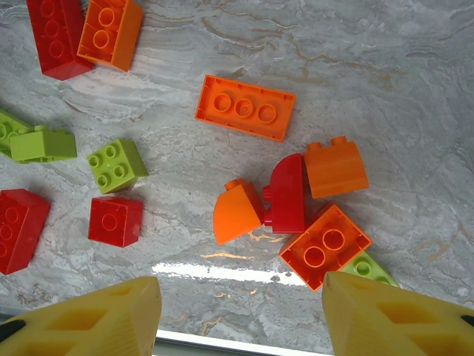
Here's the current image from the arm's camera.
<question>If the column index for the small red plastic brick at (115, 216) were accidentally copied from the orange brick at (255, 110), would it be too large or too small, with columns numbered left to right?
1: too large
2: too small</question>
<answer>1</answer>
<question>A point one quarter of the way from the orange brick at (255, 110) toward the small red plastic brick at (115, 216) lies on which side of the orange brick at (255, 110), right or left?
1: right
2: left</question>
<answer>2</answer>
